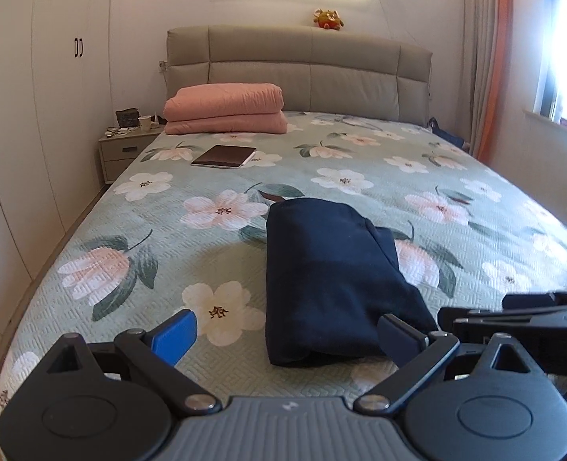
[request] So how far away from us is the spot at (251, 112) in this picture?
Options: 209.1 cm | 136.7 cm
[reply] 136.7 cm
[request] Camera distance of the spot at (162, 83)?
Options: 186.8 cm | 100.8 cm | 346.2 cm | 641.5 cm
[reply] 186.8 cm
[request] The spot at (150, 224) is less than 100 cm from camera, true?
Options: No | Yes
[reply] Yes
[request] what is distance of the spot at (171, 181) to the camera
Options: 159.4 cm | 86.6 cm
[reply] 86.6 cm
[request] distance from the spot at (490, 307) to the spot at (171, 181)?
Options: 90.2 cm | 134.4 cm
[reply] 90.2 cm
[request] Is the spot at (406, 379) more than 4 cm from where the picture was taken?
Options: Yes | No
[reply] Yes
